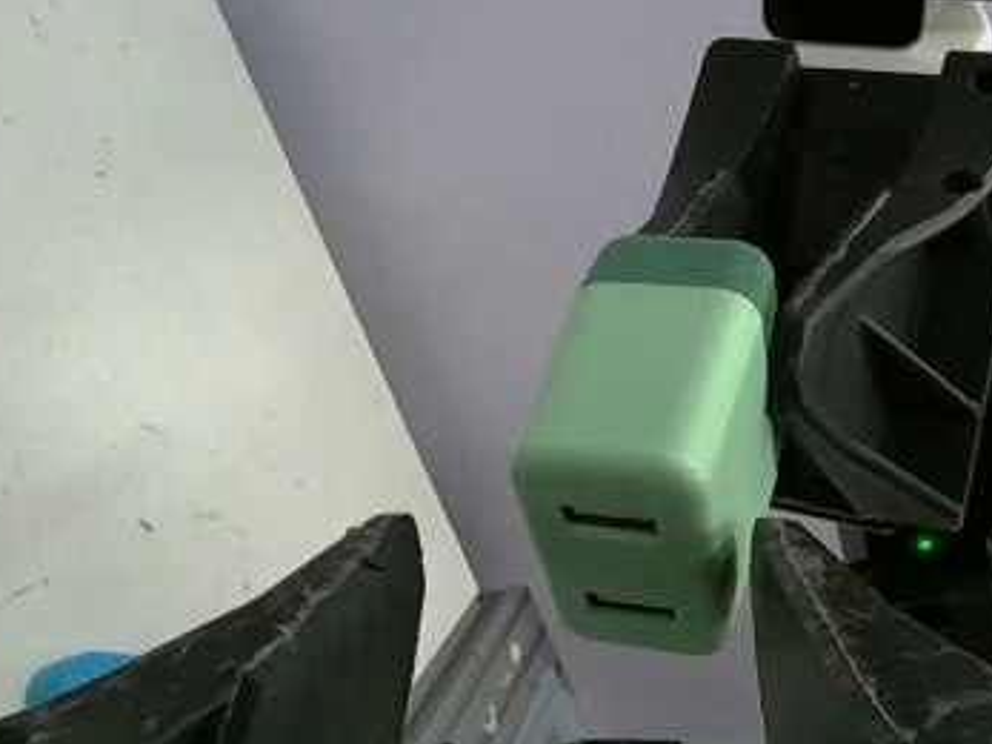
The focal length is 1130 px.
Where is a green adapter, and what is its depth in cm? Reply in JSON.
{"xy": [647, 453], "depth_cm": 13.2}
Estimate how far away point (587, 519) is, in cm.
14.1
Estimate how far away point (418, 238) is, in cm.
74.2
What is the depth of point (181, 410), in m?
0.503
